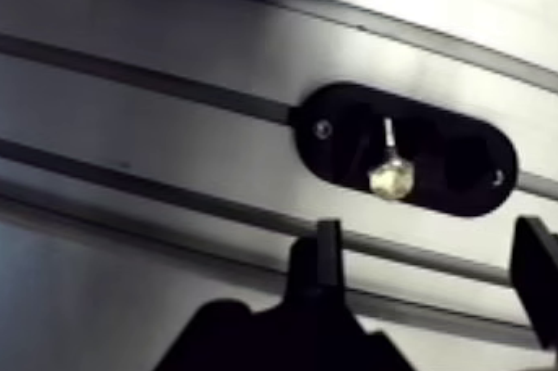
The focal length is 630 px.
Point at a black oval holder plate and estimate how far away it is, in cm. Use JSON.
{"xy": [459, 150], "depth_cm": 26.0}
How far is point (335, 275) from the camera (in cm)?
14.5
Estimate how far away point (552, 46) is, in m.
0.271
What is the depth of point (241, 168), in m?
0.283
